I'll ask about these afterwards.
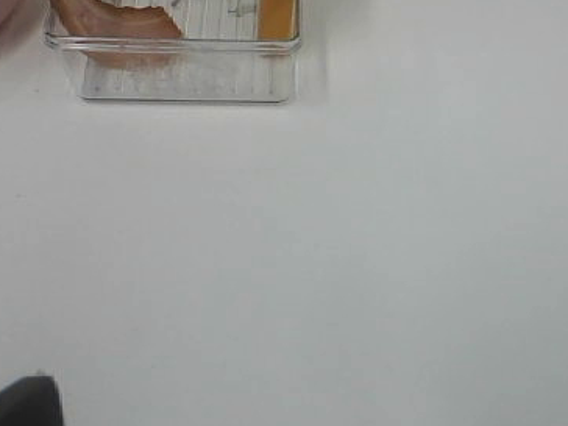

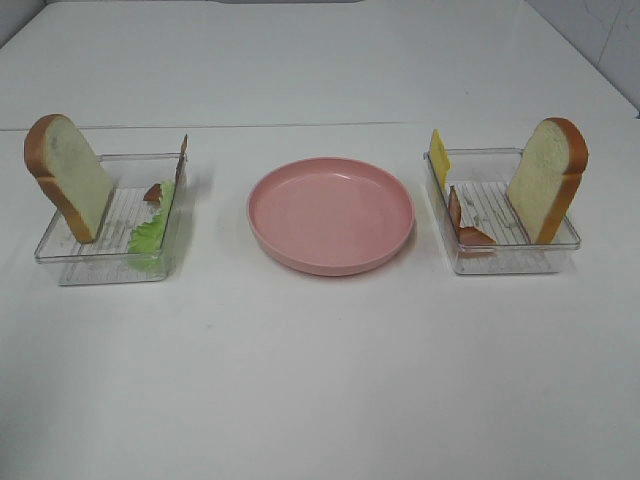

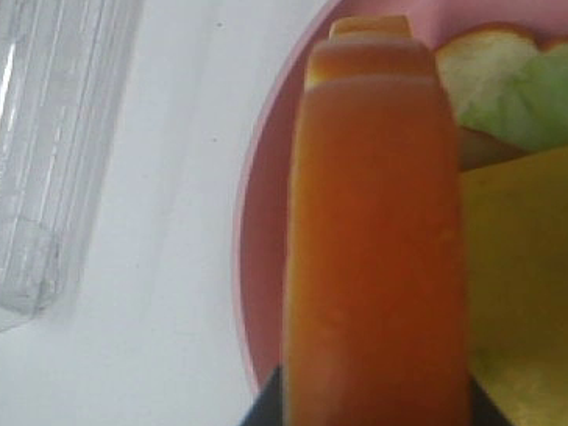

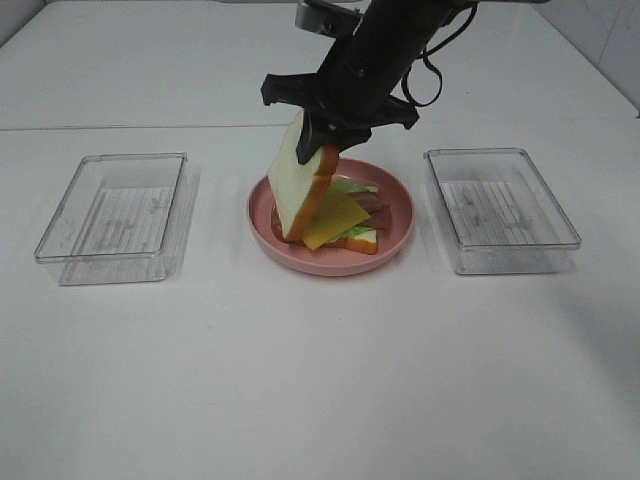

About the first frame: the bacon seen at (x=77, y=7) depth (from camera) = 0.435 metres.
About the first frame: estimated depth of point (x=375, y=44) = 0.482 metres.
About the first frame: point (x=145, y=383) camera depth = 0.354 metres.
